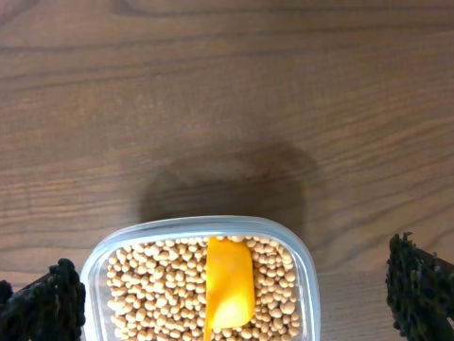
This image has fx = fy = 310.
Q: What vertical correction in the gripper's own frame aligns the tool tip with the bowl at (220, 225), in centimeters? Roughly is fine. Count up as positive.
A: -5
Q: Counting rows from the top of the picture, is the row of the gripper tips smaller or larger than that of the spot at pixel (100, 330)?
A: smaller
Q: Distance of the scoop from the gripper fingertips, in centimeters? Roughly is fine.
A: 12
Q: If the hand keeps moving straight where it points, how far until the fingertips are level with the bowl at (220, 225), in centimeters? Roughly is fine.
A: 10
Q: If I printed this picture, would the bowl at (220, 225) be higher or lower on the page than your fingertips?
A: higher
